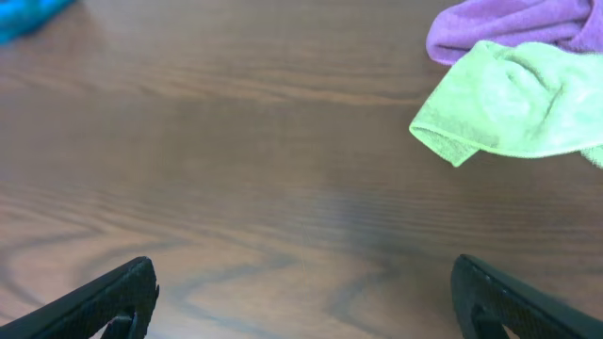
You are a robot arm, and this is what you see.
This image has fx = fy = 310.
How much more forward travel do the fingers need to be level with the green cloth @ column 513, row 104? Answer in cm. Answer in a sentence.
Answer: Measured along the approach axis, the fingertips are short of the green cloth @ column 513, row 104 by 23.0 centimeters.
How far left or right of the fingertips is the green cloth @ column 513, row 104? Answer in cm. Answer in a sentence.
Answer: The left-right offset of the green cloth @ column 513, row 104 with respect to the end effector is 21.3 centimeters to the right.
